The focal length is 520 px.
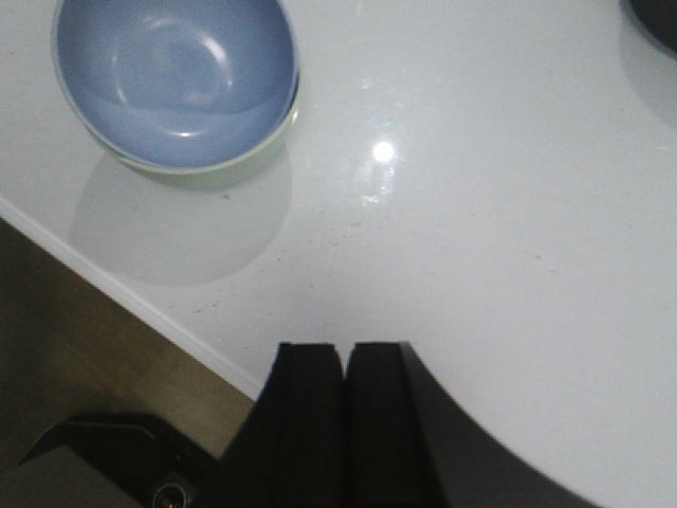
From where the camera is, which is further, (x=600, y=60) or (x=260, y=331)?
(x=600, y=60)

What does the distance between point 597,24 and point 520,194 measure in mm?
172

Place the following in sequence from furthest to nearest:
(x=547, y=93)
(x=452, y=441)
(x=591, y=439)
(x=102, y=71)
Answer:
1. (x=547, y=93)
2. (x=102, y=71)
3. (x=591, y=439)
4. (x=452, y=441)

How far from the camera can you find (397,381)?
0.326 ft

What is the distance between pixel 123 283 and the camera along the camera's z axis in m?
0.326

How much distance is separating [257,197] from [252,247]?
3.6 centimetres

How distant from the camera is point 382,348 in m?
0.110

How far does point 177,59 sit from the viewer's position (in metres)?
0.351

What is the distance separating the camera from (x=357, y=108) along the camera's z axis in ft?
1.250

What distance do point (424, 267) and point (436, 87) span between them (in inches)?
5.66

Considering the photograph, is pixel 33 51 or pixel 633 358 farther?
pixel 33 51

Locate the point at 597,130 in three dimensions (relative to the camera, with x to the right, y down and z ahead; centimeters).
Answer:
(18.9, -8.0, 37.9)

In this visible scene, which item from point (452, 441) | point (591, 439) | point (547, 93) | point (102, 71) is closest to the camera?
point (452, 441)

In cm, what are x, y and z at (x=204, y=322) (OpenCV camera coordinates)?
(-7.9, 4.9, 31.7)

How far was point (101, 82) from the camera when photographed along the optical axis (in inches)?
12.48

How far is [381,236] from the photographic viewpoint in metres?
0.342

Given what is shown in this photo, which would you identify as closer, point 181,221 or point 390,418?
point 390,418

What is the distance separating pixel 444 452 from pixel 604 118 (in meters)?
0.375

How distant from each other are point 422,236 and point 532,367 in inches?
4.07

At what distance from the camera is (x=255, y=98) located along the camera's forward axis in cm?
35.1

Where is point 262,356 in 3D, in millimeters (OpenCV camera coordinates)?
(-43, 68, 311)

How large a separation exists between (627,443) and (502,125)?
0.718 ft

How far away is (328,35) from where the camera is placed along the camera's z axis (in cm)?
40.6
